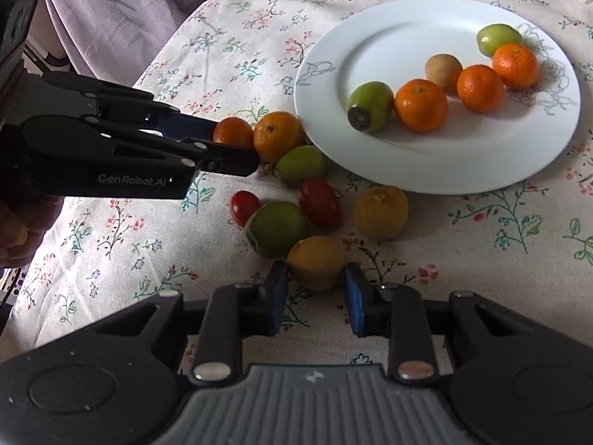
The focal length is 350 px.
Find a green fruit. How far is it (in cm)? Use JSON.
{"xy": [278, 225], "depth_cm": 17.7}
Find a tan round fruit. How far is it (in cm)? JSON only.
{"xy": [314, 258], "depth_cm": 14.0}
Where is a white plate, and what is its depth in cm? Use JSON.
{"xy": [386, 42], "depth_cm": 26.1}
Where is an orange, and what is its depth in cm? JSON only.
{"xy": [420, 103], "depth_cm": 18.8}
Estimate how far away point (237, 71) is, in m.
0.31
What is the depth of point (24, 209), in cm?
13.6
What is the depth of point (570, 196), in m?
0.15
